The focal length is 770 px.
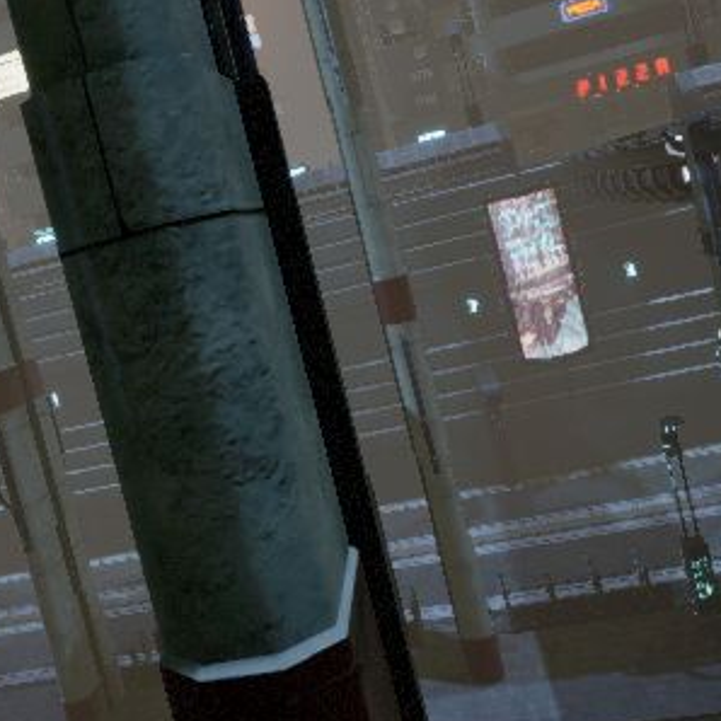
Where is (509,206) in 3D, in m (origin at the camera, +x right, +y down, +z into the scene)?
(5.65, -6.08, 30.29)

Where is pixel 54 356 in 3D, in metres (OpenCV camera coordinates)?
(-13.38, -0.21, 32.65)

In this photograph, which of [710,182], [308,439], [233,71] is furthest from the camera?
[710,182]

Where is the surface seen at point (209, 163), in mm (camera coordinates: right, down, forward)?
(-604, -786, 2951)

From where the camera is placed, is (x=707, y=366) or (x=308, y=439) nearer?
(x=308, y=439)

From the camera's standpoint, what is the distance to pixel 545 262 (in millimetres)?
30729

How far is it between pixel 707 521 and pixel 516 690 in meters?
9.75

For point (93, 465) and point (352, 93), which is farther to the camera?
point (93, 465)

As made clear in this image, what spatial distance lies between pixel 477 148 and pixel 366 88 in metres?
13.7

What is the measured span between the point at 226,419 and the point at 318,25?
1649 cm

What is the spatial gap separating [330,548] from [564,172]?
28.5m

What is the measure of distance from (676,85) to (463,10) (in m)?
14.8

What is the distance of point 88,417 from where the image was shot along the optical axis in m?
33.3

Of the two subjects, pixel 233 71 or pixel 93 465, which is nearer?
pixel 233 71

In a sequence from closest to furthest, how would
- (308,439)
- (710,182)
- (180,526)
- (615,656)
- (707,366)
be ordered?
(180,526) → (308,439) → (710,182) → (615,656) → (707,366)

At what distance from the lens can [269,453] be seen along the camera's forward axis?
3143 millimetres

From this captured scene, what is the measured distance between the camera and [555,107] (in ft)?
136

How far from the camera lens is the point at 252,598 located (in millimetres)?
3165

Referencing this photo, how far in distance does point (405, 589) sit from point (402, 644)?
22402 millimetres

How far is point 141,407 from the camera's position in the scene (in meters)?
3.03

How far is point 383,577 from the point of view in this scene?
4217 millimetres

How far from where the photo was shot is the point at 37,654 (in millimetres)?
26877

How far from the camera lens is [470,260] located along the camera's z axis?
3081cm
